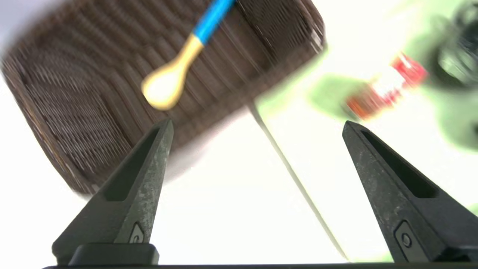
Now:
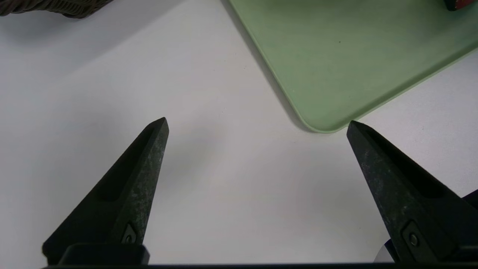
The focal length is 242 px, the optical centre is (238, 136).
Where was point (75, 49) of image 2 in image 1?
hidden
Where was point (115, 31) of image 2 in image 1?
[172, 164]
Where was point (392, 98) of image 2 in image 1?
hidden
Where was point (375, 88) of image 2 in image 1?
hidden
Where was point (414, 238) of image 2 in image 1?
on the gripper
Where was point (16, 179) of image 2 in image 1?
out of view
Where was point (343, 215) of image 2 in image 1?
out of view
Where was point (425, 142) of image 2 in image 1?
out of view
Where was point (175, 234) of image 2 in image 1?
out of view
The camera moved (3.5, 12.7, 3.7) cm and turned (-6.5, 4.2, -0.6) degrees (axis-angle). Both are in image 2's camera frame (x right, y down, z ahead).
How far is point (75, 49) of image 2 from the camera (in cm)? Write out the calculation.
Match in image 1: hidden, so can't triangulate
Estimated depth ≈ 29.2 cm
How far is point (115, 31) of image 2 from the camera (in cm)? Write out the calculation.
Match in image 1: (172, 164)
Lens distortion: small
With the camera's turn undone = (172, 164) rotated by (6.5, -4.2, 0.6) degrees = (153, 136)
Shift in y = 136 − 31 = 105 px
Pixels from centre = 136 − 136 = 0 px
Depth = (focal length × move down − pixels from centre × move ahead) / shift = (242 × 12.7 − 0 × 3.7) / 105 = (3073.4 − 0) / 105 = 3073.4 / 105 = 29.3 cm
